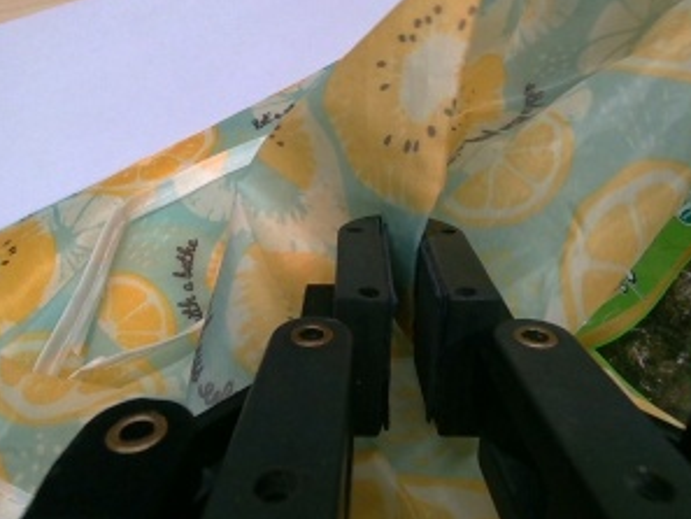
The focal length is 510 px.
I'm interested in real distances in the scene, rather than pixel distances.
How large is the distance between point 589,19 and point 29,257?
0.168m

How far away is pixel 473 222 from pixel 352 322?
51 millimetres

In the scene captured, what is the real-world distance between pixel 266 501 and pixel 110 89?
0.202 m

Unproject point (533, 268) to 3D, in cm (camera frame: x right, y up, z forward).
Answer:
(4.0, -0.2, 10.6)

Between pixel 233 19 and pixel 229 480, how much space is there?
0.744 feet

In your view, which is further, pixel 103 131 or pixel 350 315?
pixel 103 131

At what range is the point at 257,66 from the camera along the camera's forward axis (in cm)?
21.2

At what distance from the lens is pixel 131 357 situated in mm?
123

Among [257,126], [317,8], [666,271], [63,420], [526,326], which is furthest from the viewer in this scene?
[317,8]

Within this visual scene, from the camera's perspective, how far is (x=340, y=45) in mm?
219

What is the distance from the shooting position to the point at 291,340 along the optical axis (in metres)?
0.073

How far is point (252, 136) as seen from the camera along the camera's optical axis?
6.63 inches

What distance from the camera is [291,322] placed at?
78 millimetres

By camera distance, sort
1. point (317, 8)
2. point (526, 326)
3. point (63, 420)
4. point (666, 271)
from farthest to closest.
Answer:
1. point (317, 8)
2. point (666, 271)
3. point (63, 420)
4. point (526, 326)

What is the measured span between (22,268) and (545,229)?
0.459ft

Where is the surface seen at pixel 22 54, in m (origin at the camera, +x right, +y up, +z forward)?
(-0.140, 0.089, 0.223)

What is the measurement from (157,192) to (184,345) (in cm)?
6.4

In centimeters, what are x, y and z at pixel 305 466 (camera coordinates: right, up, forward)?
(-0.4, -2.1, 5.2)

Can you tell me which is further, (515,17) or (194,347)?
(515,17)

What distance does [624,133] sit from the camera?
0.117 metres

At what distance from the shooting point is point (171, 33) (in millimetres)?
228

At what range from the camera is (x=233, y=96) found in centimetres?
20.2

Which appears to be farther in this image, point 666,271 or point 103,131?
point 103,131
